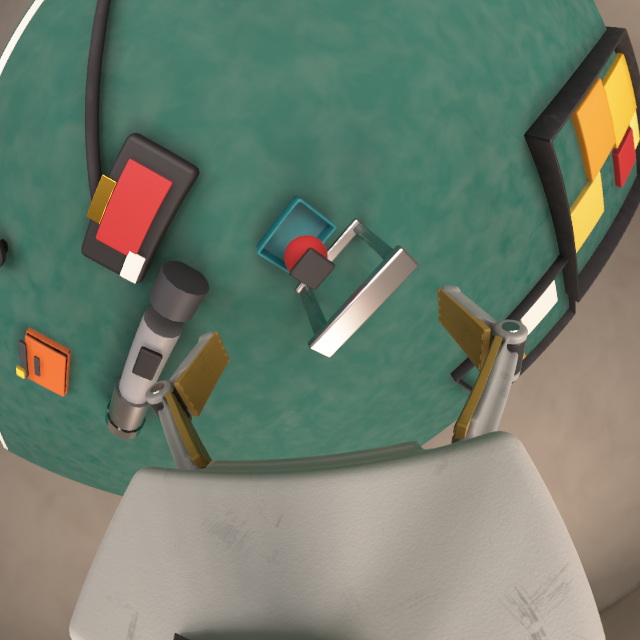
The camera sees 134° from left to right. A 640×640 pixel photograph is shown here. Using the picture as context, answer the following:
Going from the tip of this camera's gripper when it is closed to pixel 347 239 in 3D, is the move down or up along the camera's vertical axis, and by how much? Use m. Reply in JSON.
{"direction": "up", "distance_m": 0.101}

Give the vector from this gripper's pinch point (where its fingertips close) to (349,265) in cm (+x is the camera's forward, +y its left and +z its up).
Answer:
(17.5, -3.4, 7.4)

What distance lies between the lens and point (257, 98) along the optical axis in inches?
7.98

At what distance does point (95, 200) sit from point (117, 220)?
3.5cm

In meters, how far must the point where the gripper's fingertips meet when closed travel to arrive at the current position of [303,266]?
0.071

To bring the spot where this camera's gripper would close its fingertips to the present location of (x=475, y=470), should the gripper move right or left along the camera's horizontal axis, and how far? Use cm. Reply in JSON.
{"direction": "right", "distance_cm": 2.4}

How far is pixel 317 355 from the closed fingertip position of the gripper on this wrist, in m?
0.265

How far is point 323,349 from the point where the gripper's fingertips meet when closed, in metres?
0.101

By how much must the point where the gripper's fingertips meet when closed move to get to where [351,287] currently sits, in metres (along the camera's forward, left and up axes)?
(0.197, -0.038, 0.048)

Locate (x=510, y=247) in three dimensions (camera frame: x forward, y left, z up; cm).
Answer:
(39.9, -34.4, 13.1)

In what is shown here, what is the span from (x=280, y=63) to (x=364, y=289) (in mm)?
246

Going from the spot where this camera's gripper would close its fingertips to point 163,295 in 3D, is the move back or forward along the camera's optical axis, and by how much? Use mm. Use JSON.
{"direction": "forward", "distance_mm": 78}

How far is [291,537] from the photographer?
3.6cm

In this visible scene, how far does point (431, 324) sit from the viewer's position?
45.9 centimetres

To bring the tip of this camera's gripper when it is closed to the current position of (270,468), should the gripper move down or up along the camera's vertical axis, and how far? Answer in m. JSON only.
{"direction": "down", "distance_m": 0.031}

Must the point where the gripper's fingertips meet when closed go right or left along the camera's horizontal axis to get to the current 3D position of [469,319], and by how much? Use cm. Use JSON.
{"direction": "right", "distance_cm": 6.9}

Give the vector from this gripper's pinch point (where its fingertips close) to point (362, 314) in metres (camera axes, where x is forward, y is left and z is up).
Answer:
(0.083, -0.035, 0.009)

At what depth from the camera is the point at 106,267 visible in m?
0.240

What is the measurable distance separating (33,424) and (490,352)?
842 millimetres

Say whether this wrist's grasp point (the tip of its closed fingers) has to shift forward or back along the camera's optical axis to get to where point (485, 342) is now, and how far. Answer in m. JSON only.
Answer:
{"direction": "back", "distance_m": 0.064}
